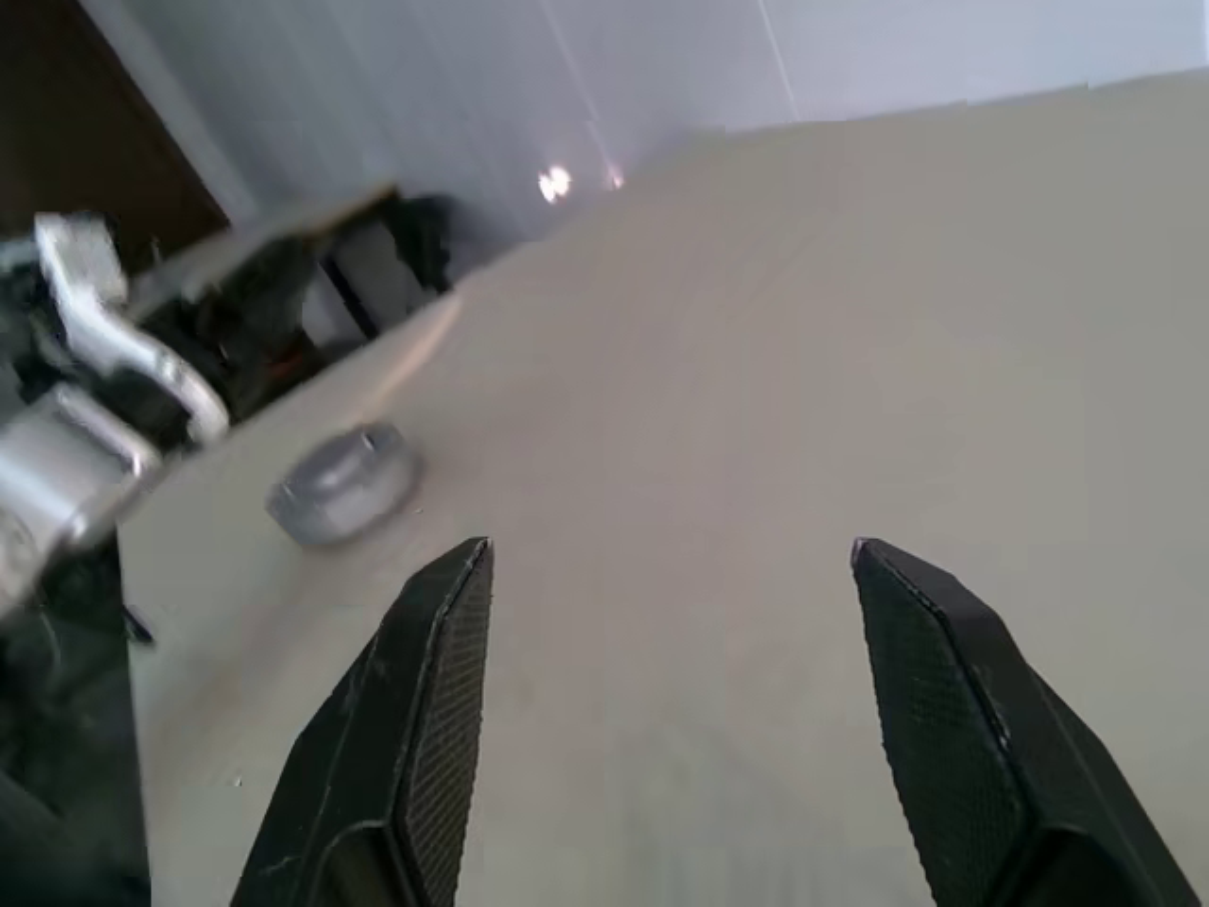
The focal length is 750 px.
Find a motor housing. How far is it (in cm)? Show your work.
Position in the image: (342, 486)
Edges: (285, 528), (407, 443)
Apparent size = sqrt((407 - 285)^2 + (528 - 443)^2) = 149 px
Actual size ≈ 9.2 cm
Distance from the camera = focal length * actual size / apparent size = 750 * 9.2 / 149 = 46.3 cm
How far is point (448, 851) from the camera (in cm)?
7.6
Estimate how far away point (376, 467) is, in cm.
46.4
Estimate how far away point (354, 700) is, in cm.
7.3
